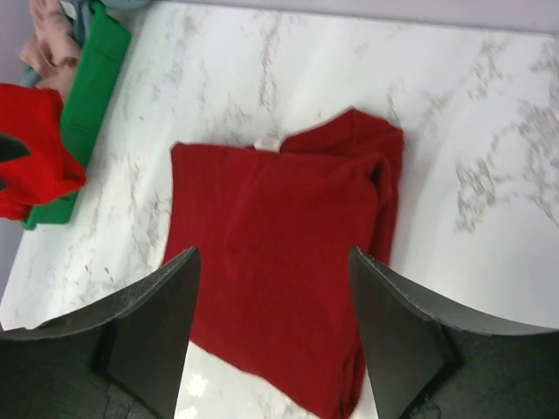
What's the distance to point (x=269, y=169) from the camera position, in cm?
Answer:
28.2
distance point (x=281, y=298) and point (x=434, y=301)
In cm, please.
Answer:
18.3
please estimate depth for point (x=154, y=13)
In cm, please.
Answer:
51.8
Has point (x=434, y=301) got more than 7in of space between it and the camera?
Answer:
nope
